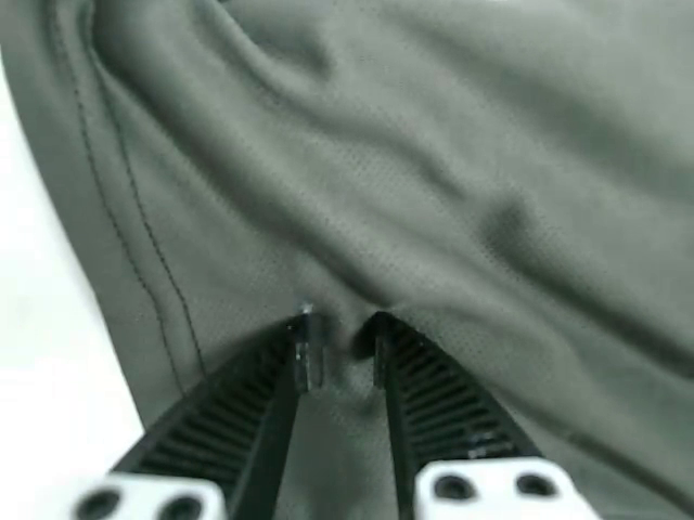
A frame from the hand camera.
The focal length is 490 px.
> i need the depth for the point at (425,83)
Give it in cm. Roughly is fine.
~12cm
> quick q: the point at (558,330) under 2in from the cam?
No
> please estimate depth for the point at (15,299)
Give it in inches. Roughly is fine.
~5in
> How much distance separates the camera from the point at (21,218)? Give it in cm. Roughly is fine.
~13cm
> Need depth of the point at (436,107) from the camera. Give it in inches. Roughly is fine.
~5in
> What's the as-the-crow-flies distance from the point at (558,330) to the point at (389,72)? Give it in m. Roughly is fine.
~0.08m
